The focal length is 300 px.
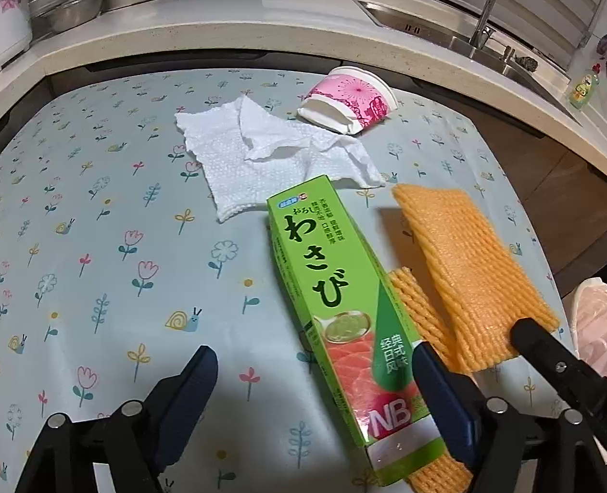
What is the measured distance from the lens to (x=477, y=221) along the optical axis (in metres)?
0.18

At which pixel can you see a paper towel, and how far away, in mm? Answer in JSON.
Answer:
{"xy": [264, 156], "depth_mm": 226}

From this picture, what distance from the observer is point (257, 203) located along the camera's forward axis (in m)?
0.20

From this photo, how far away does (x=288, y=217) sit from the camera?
167 millimetres

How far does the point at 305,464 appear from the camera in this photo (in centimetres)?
11.6

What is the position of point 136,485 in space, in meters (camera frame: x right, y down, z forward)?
(-0.038, 0.052, 0.042)

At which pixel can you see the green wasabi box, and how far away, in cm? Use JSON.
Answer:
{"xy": [336, 300], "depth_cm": 13.8}

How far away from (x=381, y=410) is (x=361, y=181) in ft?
0.56

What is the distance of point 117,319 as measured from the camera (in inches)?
5.73

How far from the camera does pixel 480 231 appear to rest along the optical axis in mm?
174

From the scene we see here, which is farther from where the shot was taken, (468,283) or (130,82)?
(130,82)

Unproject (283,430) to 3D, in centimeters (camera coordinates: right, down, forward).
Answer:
(-1.1, 9.0, 12.6)

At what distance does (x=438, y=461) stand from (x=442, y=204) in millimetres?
161

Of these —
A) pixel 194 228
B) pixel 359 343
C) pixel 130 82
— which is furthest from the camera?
pixel 130 82

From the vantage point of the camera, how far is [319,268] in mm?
148

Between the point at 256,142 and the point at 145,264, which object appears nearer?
the point at 145,264

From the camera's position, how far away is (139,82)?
0.32 m

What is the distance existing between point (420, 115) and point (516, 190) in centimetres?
39.0

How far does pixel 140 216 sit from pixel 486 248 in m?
0.24
